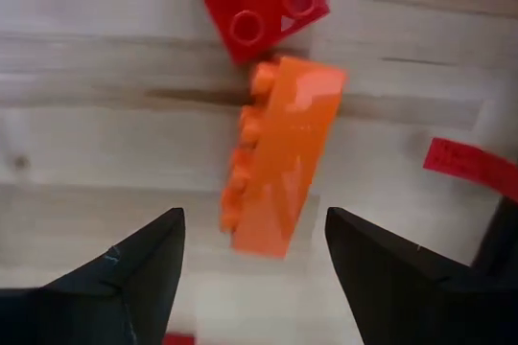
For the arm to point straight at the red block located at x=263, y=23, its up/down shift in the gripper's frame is 6 cm up.
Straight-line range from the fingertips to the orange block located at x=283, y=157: 3 cm.
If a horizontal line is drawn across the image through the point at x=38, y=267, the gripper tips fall above it.
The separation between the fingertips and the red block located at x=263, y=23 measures 6 cm.
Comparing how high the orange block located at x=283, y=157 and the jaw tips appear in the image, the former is higher.
